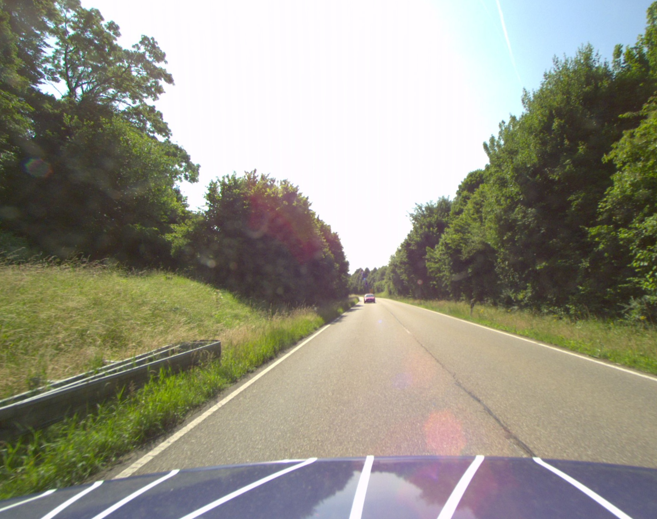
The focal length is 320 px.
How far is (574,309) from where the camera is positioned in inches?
400

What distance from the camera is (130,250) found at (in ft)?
116

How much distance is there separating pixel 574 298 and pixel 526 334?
303 cm

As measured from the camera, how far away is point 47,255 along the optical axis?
20491mm

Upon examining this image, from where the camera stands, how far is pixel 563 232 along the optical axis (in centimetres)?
1123

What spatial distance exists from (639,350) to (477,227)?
14.1 m

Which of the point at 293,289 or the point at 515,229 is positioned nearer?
the point at 515,229

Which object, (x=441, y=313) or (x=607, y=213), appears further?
(x=441, y=313)

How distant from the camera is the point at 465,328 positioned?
1254 cm

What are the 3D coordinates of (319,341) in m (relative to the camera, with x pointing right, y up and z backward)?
(-0.26, -2.91, -11.41)

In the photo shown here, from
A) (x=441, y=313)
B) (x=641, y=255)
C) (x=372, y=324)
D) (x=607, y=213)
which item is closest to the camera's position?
(x=641, y=255)

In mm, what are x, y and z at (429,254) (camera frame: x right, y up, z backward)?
(10462, 428, -32226)

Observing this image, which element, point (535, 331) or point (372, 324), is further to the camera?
point (372, 324)

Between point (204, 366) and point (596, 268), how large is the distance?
1117 centimetres

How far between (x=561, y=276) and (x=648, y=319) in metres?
3.58

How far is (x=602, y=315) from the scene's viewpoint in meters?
9.40

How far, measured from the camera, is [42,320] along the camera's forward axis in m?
7.29

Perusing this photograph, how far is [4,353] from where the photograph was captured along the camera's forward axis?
605 centimetres

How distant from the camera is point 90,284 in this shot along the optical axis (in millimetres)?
12366

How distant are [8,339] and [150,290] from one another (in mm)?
8228

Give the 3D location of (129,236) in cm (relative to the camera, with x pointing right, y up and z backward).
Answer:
(-1398, 144, -2566)

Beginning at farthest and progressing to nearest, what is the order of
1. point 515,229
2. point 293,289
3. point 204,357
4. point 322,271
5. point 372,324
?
point 322,271, point 293,289, point 372,324, point 515,229, point 204,357

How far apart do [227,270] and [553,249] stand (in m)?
18.1
